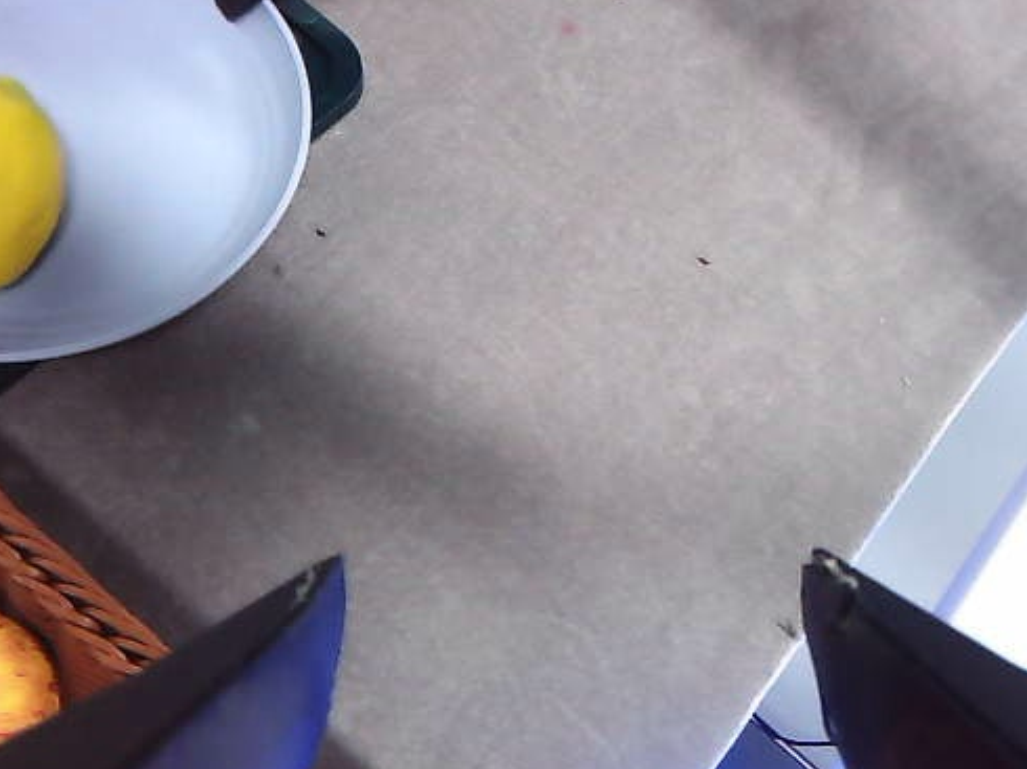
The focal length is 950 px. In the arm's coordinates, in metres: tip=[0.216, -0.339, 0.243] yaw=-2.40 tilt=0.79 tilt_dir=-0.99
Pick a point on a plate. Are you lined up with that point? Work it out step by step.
Plate: at (145, 141)
Spot straight below the gripper: (480, 730)
Offset right in the image ≈ -0.147 m
Offset up in the image ≈ 0.231 m
Image right, in the arm's axes = (cos(yaw), sin(yaw)) = (cos(-2.40), sin(-2.40)) = (-0.737, -0.675)
Image up, in the arm's axes = (-sin(yaw), cos(yaw)) = (0.675, -0.737)
Move = offset right × image right + offset up × image up = -0.147 × (-0.737, -0.675) + 0.231 × (0.675, -0.737) = (0.264, -0.071) m
New position = tip + move = (0.216, -0.339) + (0.264, -0.071) = (0.480, -0.410) m
Length of the move = √(0.264² + (-0.071)²) = 0.273 m
Lined up (within 0.02 m)? 0.273 ≥ 0.02, so no
